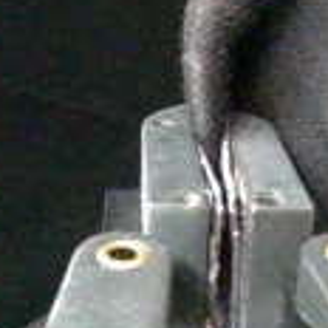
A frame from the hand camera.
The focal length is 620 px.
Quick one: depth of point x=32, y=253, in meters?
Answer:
1.26m
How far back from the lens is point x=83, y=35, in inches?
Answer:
44in
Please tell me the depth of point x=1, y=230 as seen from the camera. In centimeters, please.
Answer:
121cm
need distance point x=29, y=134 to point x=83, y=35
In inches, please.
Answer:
8in
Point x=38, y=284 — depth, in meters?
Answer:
1.30m
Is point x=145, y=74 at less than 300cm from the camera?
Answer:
Yes
